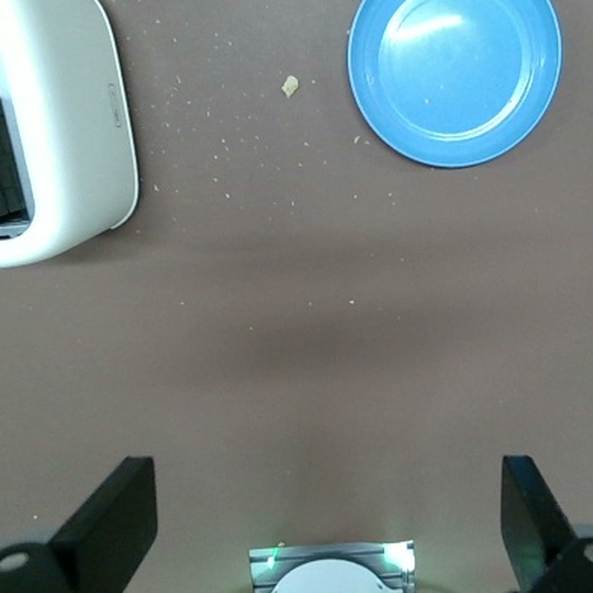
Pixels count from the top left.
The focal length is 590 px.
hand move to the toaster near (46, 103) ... left: 8.5 inches, up: 5.5 inches and forward: 10.1 inches
